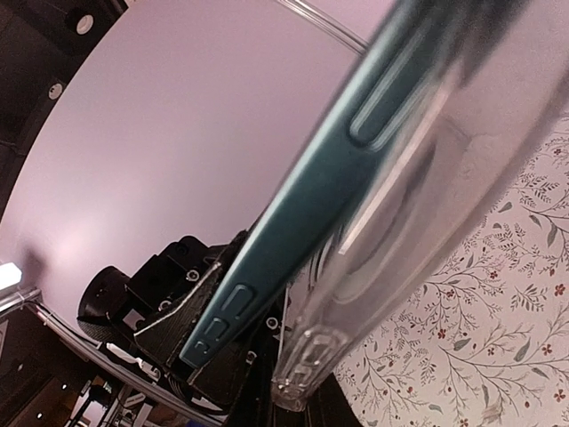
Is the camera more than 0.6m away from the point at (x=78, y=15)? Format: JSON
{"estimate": true}

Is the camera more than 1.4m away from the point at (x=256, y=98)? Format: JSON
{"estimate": false}

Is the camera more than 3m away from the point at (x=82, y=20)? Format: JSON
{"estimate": false}

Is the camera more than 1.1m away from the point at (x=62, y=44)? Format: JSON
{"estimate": true}

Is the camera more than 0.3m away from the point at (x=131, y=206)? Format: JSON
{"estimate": true}

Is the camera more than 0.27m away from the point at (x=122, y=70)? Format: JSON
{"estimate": true}

